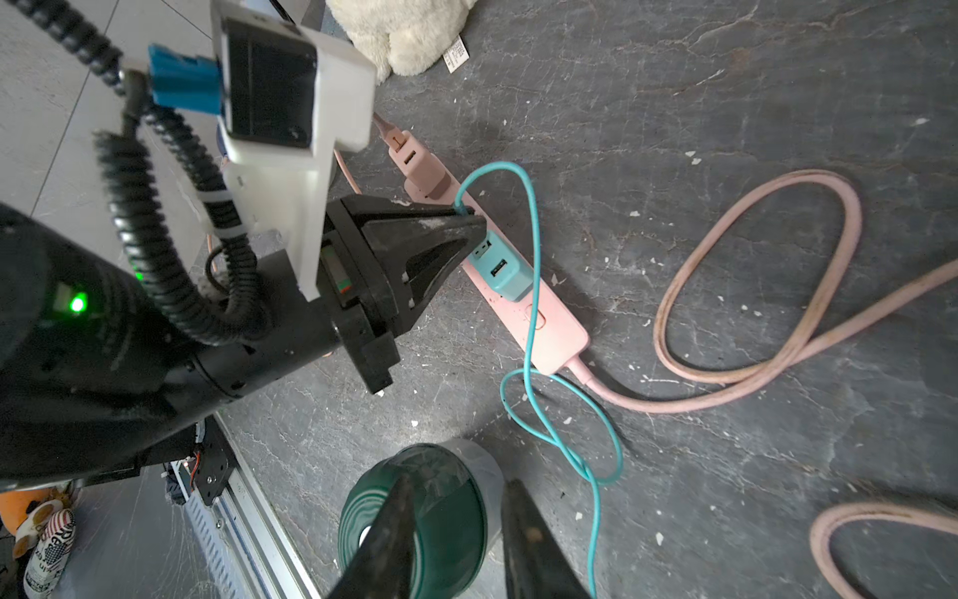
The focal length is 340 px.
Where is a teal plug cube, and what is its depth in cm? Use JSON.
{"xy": [497, 260], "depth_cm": 22.8}
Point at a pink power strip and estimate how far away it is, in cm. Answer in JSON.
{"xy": [560, 344], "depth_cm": 24.5}
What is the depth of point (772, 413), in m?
0.21
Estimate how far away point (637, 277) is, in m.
0.25
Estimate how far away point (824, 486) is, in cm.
19.1
